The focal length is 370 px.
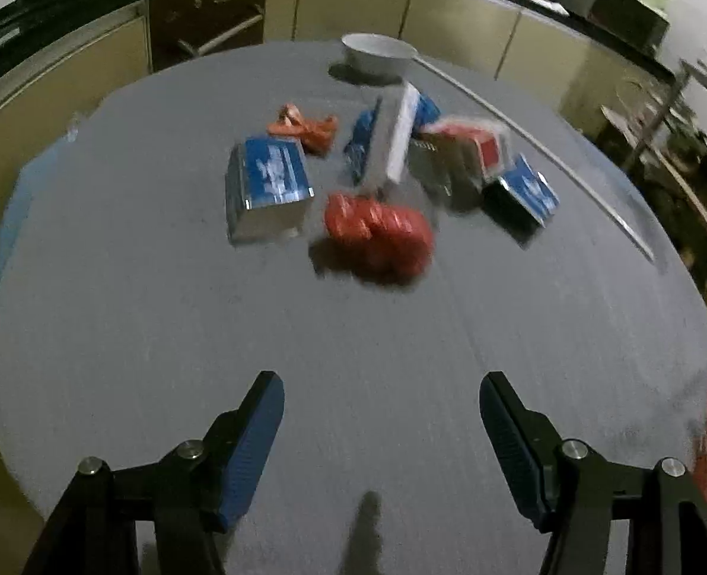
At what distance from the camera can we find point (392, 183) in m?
0.29

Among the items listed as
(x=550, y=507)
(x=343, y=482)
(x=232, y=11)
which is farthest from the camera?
(x=232, y=11)

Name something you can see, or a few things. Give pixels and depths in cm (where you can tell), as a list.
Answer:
- pale strip (557, 161): 44.1 cm
- white bowl (376, 52)
- blue-and-white carton (270, 188): 26.1 cm
- round grey desk (142, 292): 23.6 cm
- crumpled red wrapper (379, 235): 25.6 cm
- orange wrapper (302, 129): 34.3 cm

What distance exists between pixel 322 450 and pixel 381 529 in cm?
5.8

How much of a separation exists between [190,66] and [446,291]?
0.54 metres

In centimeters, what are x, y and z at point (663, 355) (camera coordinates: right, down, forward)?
(31.8, 7.2, 27.0)

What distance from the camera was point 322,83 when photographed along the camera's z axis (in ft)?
1.53

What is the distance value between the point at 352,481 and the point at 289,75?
0.52 metres

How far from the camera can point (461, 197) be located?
35.0cm

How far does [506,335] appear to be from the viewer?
0.860ft

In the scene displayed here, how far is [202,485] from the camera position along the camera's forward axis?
0.07 m

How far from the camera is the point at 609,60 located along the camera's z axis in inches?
40.64

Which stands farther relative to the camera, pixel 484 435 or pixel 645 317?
pixel 645 317

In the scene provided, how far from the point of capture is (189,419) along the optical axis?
0.19 meters

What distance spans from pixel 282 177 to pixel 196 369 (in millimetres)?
155

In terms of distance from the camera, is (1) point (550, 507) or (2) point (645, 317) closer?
(1) point (550, 507)

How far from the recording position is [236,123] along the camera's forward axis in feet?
1.23

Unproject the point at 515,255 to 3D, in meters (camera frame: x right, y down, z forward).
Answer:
(0.150, -0.030, 0.315)
